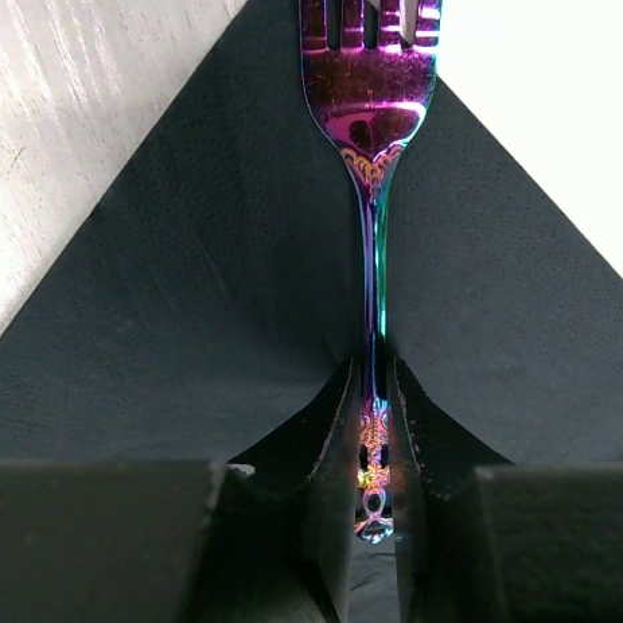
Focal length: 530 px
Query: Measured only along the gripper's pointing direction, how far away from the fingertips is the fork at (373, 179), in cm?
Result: The fork at (373, 179): 1.3 cm.
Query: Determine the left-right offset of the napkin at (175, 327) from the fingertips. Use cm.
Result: About 4.9 cm to the left.
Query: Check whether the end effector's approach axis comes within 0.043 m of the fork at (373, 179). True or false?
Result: False
